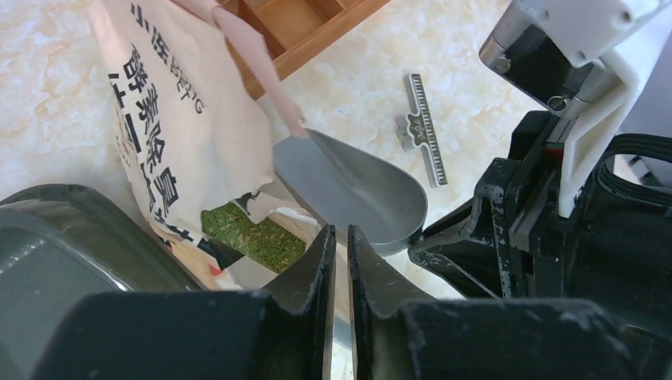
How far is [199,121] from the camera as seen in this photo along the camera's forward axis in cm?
17.0

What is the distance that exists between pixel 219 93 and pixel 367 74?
12.03 inches

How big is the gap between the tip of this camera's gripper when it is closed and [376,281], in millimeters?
66

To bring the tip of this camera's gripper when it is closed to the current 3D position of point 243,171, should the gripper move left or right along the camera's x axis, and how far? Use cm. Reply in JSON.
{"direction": "left", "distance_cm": 4.6}

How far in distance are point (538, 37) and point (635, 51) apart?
24 millimetres

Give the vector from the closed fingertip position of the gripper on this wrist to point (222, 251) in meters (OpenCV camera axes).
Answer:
(-0.066, 0.015, 0.041)

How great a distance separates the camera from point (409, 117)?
41.2 cm

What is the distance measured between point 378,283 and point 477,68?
452 millimetres

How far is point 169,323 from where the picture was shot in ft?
0.105

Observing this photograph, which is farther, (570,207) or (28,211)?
(28,211)

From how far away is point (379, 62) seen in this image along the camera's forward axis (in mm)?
436

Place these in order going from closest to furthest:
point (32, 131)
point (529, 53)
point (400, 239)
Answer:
1. point (529, 53)
2. point (400, 239)
3. point (32, 131)

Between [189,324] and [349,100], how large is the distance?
41.1 centimetres

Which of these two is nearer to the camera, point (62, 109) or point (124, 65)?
point (124, 65)

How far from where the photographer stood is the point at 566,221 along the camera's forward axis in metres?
0.120

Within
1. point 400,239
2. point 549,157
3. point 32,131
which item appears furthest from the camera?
point 32,131

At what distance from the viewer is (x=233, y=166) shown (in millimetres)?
161

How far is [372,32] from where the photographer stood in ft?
1.440

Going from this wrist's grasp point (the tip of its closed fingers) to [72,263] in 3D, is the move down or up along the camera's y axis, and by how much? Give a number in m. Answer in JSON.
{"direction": "down", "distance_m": 0.057}

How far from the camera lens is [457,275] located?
0.204 metres

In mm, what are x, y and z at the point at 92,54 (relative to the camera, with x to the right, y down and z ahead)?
(-282, -154, 383)

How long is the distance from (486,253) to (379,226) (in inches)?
3.83

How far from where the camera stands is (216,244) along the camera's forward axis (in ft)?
0.618

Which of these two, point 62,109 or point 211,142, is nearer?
point 211,142

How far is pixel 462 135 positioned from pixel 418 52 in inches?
4.83

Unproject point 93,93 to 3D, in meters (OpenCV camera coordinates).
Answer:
(-0.278, -0.109, 0.378)

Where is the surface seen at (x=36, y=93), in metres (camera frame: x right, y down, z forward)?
(-0.333, -0.105, 0.369)
